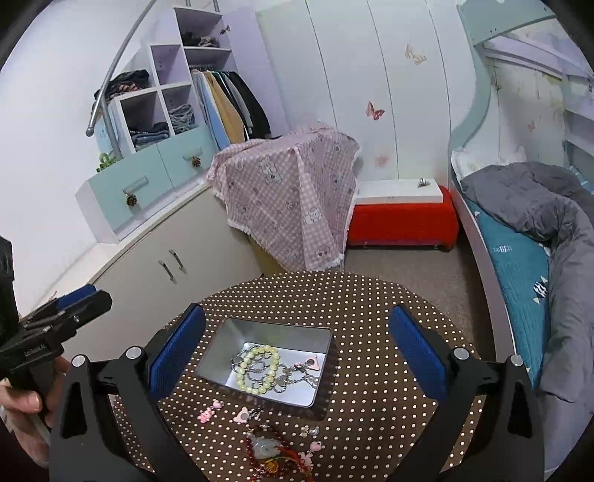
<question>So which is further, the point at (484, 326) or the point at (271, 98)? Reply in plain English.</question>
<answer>Seen from the camera, of the point at (484, 326) and the point at (271, 98) the further one is the point at (271, 98).</answer>
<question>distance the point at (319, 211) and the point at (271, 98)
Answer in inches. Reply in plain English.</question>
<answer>The point at (319, 211) and the point at (271, 98) sit about 38.0 in from each other.</answer>
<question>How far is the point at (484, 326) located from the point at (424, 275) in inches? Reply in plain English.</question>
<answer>In the real scene, the point at (484, 326) and the point at (424, 275) are separated by 18.9 in, point to point.</answer>
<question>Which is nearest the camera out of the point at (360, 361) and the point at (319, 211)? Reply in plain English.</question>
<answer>Between the point at (360, 361) and the point at (319, 211), the lens is nearest to the point at (360, 361).</answer>
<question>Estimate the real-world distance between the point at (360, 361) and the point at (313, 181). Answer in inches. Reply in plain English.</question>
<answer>The direct distance between the point at (360, 361) and the point at (313, 181) works out to 31.1 in.</answer>
